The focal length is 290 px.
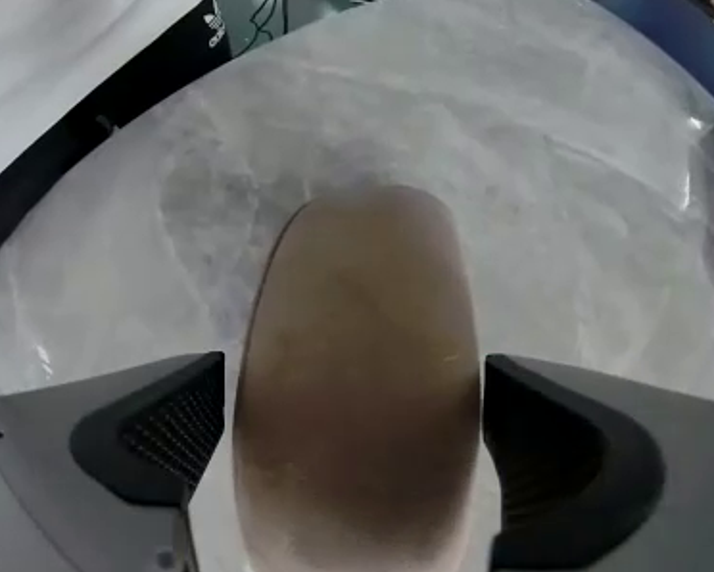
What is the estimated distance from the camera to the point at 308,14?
975mm

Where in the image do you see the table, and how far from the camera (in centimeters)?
(569, 156), 15.6 centimeters

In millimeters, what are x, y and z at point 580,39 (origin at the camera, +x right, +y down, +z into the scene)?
(247, -244, 188)

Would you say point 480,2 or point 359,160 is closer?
point 359,160

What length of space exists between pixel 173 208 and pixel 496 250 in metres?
0.18

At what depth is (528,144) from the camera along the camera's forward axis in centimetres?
15.6

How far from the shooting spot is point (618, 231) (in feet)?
0.48

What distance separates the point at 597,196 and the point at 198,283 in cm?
24.3

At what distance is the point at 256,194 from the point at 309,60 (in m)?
0.12

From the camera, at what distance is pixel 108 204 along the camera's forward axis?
14.1 cm

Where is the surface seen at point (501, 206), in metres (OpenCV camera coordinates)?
(0.082, -0.041, 0.147)

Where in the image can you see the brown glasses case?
(357, 331)

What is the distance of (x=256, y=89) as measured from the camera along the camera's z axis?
0.517 feet

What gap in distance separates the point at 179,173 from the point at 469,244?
170mm

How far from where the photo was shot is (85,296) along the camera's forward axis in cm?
13.2

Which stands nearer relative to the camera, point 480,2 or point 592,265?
point 592,265

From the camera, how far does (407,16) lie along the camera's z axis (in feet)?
0.59

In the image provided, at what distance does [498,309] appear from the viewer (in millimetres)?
138
